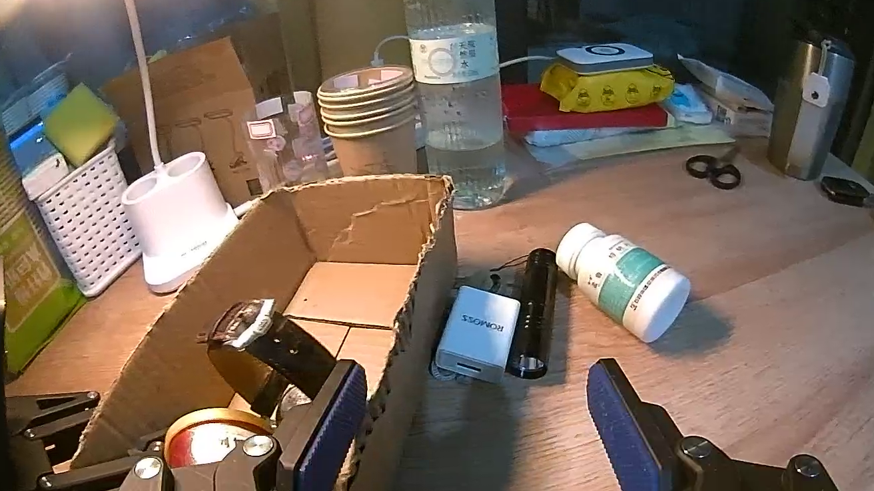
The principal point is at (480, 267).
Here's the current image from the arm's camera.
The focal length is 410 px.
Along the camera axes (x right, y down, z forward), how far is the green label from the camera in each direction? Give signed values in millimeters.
(79, 13, 207)

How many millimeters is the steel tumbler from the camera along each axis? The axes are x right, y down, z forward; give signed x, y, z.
(327, -139, 286)

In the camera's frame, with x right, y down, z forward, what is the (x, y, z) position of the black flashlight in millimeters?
(30, 32, 219)

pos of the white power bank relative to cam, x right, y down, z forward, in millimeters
(2, 39, 202)

